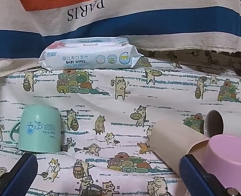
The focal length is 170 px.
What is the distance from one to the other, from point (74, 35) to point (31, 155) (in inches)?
15.32

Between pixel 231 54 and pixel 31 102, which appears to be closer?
pixel 31 102

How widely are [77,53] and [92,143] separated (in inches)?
7.38

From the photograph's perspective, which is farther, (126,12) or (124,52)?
(126,12)

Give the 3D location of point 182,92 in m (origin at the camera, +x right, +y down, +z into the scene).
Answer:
(0.144, -0.013, 0.371)

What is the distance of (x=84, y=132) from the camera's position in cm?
37.2

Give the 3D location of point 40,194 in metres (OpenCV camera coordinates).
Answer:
(-0.111, 0.136, 0.189)

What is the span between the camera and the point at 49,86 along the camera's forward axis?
32.9 cm

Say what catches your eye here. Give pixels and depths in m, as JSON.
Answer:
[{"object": "mint cup", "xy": [40, 128], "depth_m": 0.275}]

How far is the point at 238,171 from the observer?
112mm

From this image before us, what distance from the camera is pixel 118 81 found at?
1.152 ft

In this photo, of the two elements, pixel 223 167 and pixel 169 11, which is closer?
pixel 223 167

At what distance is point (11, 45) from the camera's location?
0.998ft

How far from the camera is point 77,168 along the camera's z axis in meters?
0.240

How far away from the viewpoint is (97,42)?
351 millimetres

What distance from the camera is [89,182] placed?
222 mm

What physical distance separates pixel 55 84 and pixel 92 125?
0.124 metres

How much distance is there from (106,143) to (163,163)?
0.128 m
